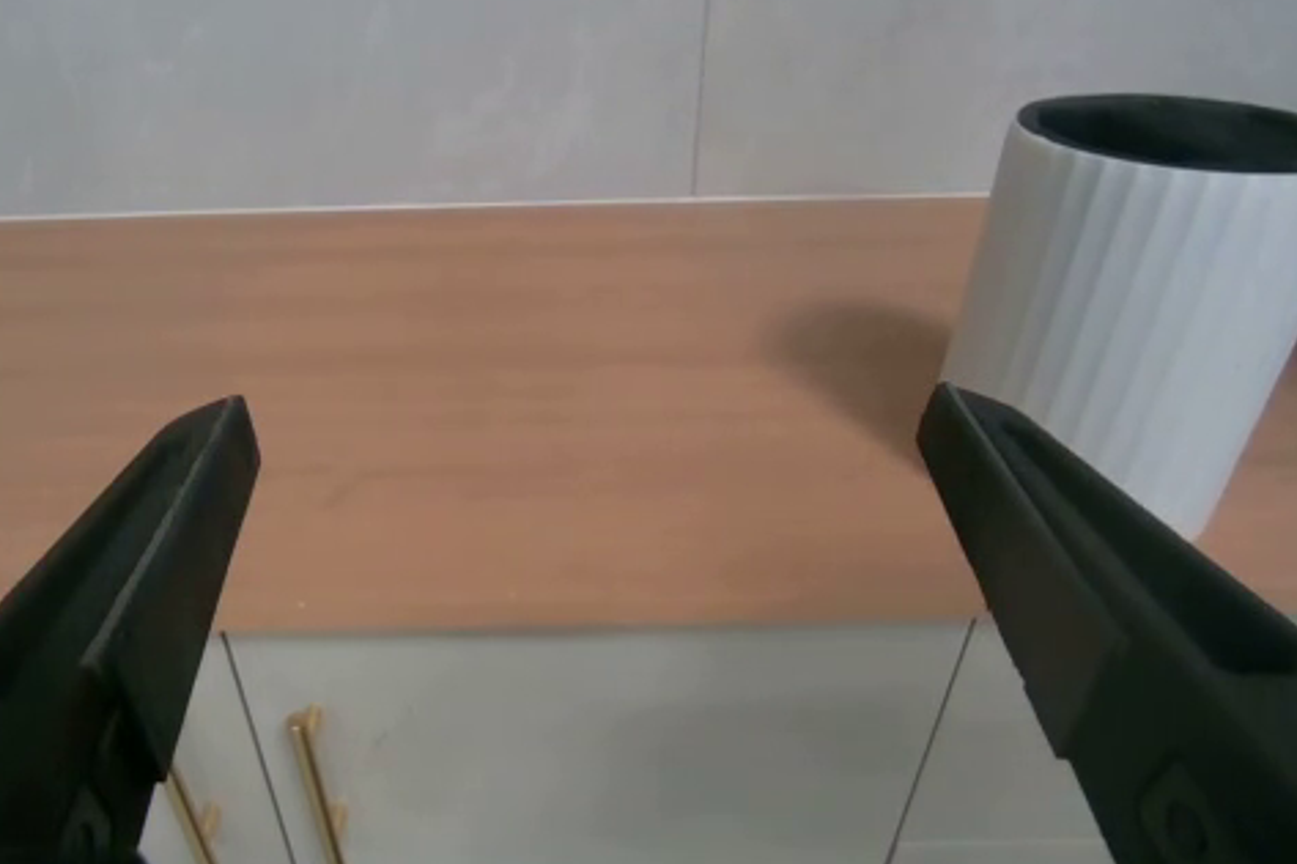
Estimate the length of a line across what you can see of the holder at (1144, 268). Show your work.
Physical size ≈ 15.5 cm
Edge pixels: (994, 193), (1295, 345)
Size in pixels = √((1295 - 994)² + (345 - 193)²) = 337 px
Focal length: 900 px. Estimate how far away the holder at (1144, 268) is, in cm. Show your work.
Depth = focal length × physical size / size in pixels = 900 × 15.5 / 337 = 41.4 cm
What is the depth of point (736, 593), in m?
0.446
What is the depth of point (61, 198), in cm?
92.2
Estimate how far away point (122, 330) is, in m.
0.707
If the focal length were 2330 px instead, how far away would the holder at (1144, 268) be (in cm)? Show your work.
Depth = focal length × physical size / size in pixels = 2330 × 15.5 / 337 = 107.2 cm
